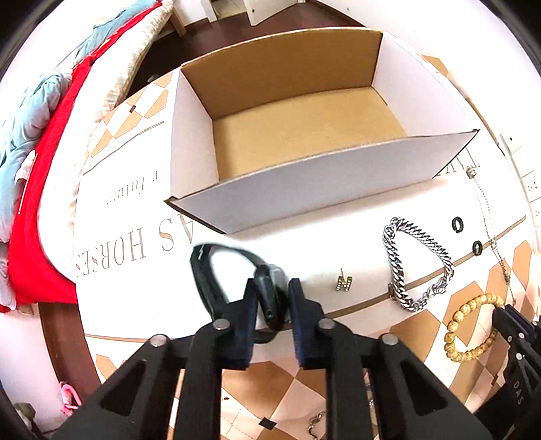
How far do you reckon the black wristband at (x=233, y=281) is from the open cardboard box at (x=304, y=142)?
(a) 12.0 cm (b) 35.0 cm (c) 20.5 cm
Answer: (a)
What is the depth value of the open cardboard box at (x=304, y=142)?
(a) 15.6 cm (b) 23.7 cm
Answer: (a)
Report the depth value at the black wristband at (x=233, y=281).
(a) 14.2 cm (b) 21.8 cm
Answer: (a)
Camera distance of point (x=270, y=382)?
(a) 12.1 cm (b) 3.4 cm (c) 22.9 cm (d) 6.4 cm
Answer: (a)
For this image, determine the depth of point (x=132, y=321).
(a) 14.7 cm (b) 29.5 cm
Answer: (a)
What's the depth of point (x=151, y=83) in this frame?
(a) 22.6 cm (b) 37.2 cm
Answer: (a)
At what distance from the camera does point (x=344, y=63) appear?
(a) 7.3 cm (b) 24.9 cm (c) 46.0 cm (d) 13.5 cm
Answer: (d)
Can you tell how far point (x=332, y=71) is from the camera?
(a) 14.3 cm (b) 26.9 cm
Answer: (a)
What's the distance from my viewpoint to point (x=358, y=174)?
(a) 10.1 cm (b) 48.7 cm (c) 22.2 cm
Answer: (a)
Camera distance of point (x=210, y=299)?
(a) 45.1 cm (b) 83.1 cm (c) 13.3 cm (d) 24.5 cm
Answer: (c)
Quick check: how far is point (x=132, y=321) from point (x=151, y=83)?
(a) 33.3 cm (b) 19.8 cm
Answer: (a)
